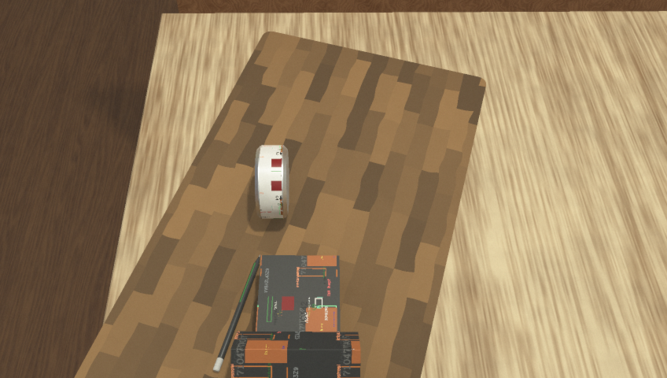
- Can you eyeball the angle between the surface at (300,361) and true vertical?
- About 46 deg.
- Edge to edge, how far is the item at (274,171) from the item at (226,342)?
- About 4.2 centimetres.
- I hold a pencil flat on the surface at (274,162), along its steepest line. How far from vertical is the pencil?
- About 84 deg.
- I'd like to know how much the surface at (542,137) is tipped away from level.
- About 0 deg.
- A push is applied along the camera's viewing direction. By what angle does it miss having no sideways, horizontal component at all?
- About 36 deg.
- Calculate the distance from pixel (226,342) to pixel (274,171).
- About 19.0 centimetres.
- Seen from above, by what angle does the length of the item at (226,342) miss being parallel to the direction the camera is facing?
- About 13 deg.
